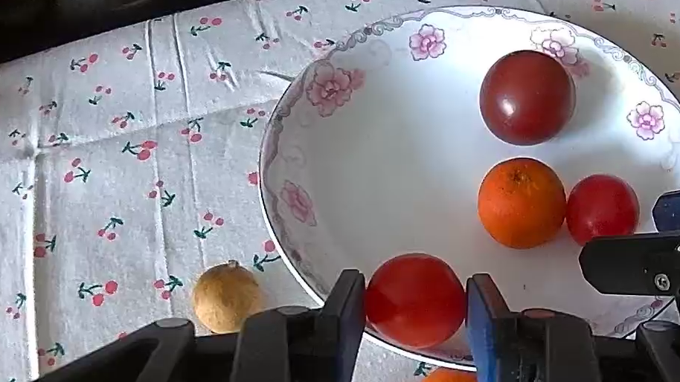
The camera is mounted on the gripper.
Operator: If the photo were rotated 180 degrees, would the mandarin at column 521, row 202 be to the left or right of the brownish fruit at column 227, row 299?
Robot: left
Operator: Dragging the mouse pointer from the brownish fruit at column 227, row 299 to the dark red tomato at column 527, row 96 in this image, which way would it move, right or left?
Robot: right
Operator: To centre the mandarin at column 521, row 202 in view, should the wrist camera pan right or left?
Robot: right
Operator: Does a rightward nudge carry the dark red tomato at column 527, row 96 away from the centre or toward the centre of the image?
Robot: away from the centre
